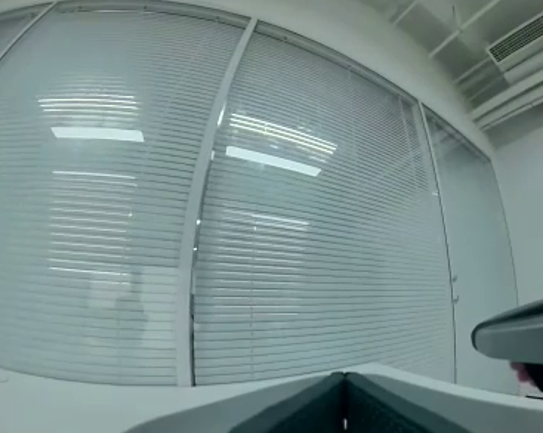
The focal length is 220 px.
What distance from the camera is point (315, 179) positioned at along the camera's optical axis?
2.504ft

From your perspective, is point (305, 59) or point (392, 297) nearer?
point (392, 297)

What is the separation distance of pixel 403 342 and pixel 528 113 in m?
2.48

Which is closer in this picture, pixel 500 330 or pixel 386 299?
pixel 500 330

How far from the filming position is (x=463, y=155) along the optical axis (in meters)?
1.22

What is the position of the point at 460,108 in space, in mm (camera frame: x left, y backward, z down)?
(-1568, -1477, -1071)

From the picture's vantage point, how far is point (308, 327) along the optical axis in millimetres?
576

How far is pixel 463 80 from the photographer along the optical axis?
1.62 meters

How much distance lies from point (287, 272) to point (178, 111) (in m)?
0.61

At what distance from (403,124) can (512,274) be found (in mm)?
1398

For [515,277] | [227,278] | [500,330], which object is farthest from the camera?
[515,277]

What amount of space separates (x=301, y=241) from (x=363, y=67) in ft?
3.61

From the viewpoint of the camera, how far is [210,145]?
0.70m

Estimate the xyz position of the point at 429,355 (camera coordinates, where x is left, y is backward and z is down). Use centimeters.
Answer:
(-60.3, -61.5, 54.6)

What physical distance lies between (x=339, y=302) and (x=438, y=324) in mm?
517

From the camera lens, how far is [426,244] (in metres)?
0.80

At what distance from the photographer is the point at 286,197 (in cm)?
71.1

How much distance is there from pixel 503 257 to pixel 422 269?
3.371 feet

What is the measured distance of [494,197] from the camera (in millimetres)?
1215

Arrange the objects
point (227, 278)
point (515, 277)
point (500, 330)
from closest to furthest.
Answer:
point (500, 330) < point (227, 278) < point (515, 277)

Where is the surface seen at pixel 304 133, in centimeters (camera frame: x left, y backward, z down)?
(-10.9, -82.4, -30.9)

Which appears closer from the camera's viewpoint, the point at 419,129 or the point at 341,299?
the point at 341,299

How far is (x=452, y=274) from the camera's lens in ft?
2.59
